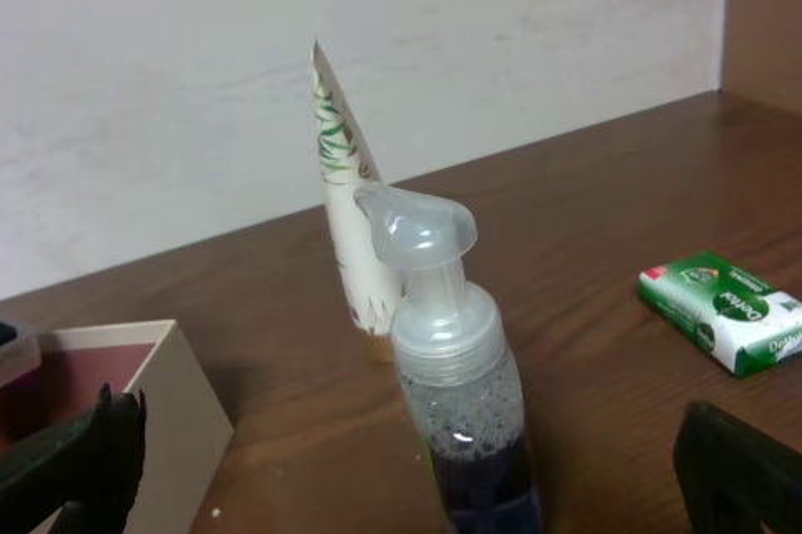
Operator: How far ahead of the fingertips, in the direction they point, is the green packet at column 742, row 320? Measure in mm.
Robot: About 184 millimetres.
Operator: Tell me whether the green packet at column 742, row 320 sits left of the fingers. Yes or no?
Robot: No.
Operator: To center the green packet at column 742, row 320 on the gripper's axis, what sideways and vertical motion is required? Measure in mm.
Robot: Right: 186 millimetres, down: 92 millimetres.
